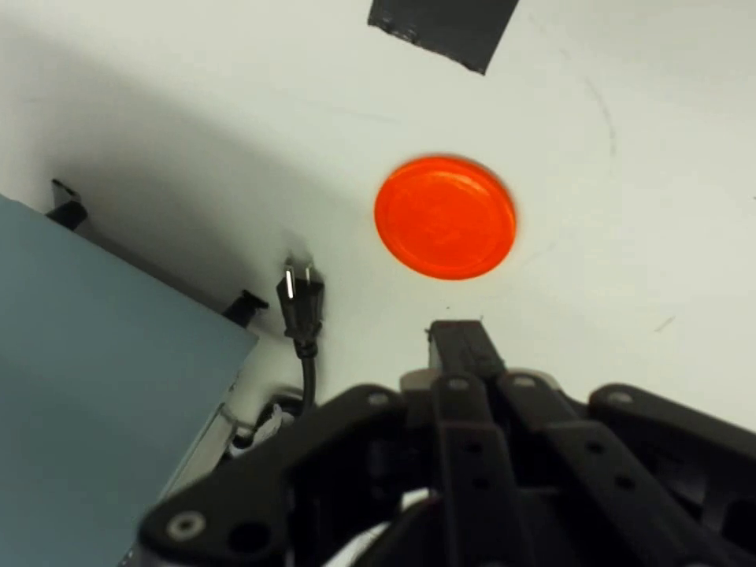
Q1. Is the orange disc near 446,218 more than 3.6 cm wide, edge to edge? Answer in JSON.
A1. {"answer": true}

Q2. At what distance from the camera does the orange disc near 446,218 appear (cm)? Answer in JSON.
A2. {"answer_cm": 27.2}

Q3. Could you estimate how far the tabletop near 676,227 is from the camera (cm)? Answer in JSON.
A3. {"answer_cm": 24.0}

